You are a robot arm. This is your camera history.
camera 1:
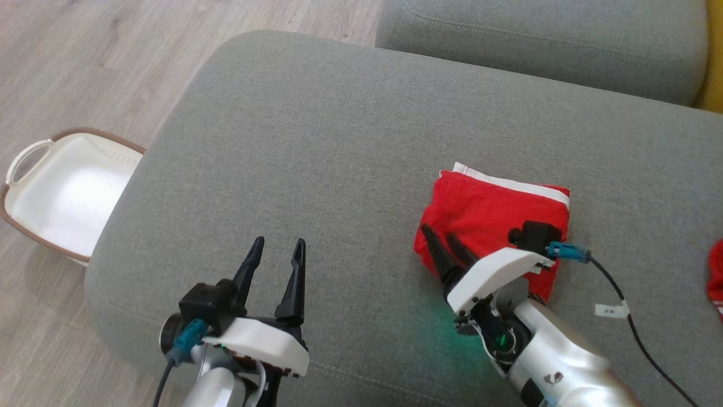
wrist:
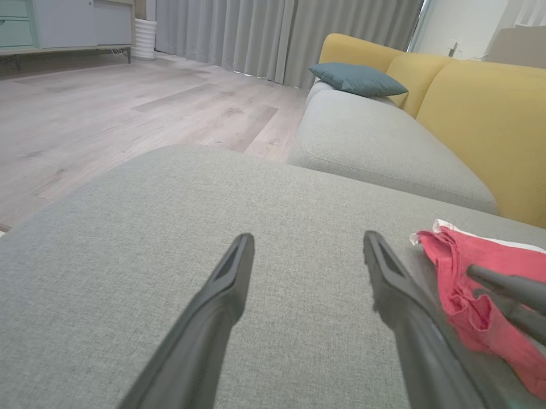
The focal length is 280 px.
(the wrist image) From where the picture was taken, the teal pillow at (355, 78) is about 1596 mm away.
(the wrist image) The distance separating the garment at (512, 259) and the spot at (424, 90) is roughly 1587 mm.
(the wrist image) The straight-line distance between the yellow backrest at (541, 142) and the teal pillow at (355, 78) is 1161 mm.
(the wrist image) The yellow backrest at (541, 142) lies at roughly 606 mm from the camera.
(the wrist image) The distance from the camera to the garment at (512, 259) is 242 mm.
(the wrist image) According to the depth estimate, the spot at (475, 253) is 242 mm from the camera.
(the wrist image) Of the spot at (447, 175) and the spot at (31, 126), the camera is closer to the spot at (447, 175).
